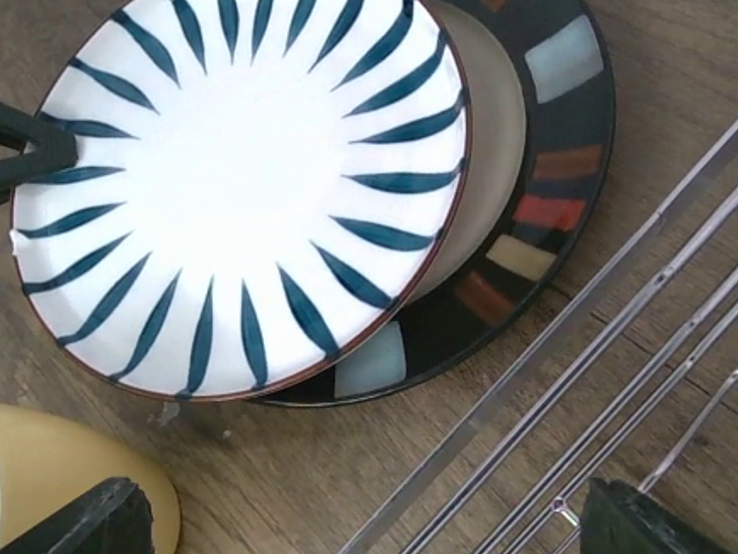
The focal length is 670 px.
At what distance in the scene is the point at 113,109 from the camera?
30.4 centimetres

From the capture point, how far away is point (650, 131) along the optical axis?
254 millimetres

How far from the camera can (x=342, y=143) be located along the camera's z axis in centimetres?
27.3

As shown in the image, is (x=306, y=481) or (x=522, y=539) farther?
(x=306, y=481)

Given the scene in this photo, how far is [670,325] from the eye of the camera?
0.755 feet

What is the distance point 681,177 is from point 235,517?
215 millimetres

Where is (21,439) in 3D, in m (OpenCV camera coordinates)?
(-0.105, 0.049, 0.197)

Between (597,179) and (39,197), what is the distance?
9.20 inches

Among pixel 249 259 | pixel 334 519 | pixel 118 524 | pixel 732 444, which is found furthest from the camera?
pixel 249 259

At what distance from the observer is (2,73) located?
0.409m

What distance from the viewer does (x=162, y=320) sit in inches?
10.41

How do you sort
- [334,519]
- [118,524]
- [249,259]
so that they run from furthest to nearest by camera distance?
[249,259] > [334,519] > [118,524]

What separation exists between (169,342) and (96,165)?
97 millimetres

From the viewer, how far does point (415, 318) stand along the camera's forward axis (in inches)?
9.64

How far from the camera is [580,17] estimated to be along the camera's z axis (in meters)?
0.251

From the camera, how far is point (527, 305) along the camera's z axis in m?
0.227

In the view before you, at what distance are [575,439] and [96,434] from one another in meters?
0.173

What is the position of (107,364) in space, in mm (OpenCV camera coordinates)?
(-102, 34, 255)

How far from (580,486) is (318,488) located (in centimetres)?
9.6

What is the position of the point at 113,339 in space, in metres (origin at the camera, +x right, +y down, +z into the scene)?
(-0.103, 0.025, 0.263)

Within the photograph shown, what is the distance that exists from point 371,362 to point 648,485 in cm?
10.0

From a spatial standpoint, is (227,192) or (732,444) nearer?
(732,444)

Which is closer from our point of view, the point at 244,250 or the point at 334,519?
the point at 334,519
